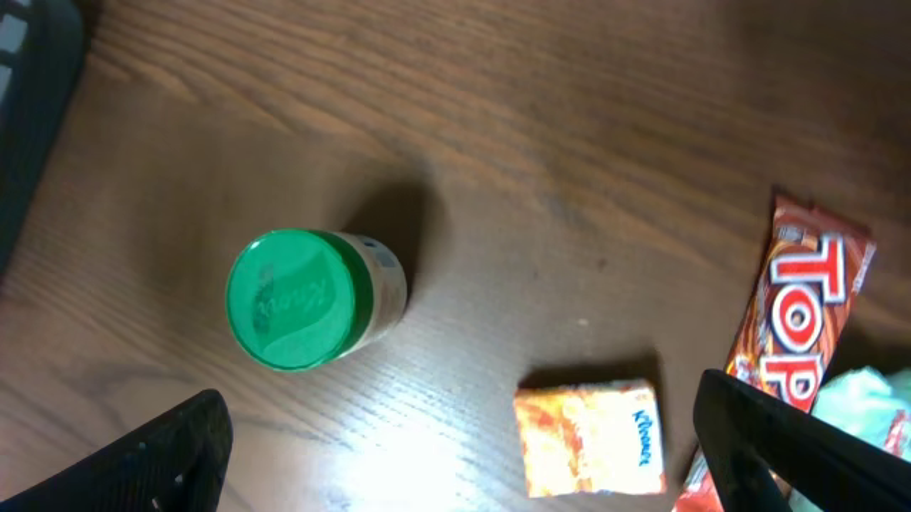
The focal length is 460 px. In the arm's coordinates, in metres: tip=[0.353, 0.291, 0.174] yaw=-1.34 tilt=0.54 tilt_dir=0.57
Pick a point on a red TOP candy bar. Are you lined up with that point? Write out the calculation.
Red TOP candy bar: at (820, 249)
Spot straight below the gripper: (512, 335)
Error right in the image ≈ 0.152 m
Error up in the image ≈ 0.048 m
Image right, in the arm's axes = (cos(yaw), sin(yaw)) = (cos(-1.34), sin(-1.34)) = (0.229, -0.973)
Image up, in the arm's axes = (-sin(yaw), cos(yaw)) = (0.973, 0.229)
Move = error right × image right + error up × image up = 0.152 × (0.229, -0.973) + 0.048 × (0.973, 0.229) = (0.082, -0.137) m
Goal = tip + move = (0.353, 0.291) + (0.082, -0.137) = (0.435, 0.154) m
Length of the move = √(0.082² + (-0.137)²) = 0.160 m
Lined up (within 0.02 m)? 0.160 ≥ 0.02, so no
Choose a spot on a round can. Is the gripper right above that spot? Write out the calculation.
Round can: at (318, 289)
Spot straight below the gripper: (512, 335)
Error right in the image ≈ -0.081 m
Error up in the image ≈ 0.027 m
Image right, in the arm's axes = (cos(yaw), sin(yaw)) = (cos(-1.34), sin(-1.34)) = (0.229, -0.973)
Image up, in the arm's axes = (-sin(yaw), cos(yaw)) = (0.973, 0.229)
Move = error right × image right + error up × image up = -0.081 × (0.229, -0.973) + 0.027 × (0.973, 0.229) = (0.008, 0.085) m
Goal = tip + move = (0.353, 0.291) + (0.008, 0.085) = (0.361, 0.376) m
Length of the move = √(0.008² + 0.085²) = 0.085 m
Lined up (within 0.02 m)? 0.085 ≥ 0.02, so no
